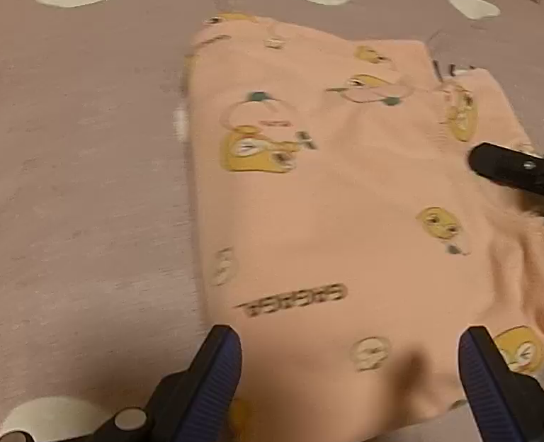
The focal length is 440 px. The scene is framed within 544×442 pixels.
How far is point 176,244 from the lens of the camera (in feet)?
0.600

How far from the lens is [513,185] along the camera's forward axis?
0.659ft

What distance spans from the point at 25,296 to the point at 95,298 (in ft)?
0.102

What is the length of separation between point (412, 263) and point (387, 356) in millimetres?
40

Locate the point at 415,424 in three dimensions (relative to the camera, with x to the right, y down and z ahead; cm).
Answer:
(5.3, 8.0, 14.8)

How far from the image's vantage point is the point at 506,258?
0.181 meters

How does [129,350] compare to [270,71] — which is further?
[270,71]

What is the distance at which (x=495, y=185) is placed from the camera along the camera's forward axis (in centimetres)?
20.6

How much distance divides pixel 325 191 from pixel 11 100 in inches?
7.06

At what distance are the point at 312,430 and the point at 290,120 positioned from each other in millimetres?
133

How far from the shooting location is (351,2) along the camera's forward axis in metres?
0.333

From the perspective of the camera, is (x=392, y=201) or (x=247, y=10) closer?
(x=392, y=201)

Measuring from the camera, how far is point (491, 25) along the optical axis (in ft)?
1.257

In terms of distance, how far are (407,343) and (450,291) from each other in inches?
1.22

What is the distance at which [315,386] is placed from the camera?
142 millimetres

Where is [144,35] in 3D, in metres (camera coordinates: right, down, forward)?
(-0.086, -0.116, 0.253)

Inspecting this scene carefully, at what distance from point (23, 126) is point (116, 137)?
0.179ft

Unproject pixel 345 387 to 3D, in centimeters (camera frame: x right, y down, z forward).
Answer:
(2.4, 5.9, 14.3)

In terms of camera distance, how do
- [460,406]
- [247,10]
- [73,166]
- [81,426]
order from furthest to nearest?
[247,10] > [73,166] > [460,406] > [81,426]

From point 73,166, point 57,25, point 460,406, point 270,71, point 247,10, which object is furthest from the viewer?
point 247,10

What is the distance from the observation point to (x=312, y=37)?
25.1 cm

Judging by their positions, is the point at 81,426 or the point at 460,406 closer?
the point at 81,426

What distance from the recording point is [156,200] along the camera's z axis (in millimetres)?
192
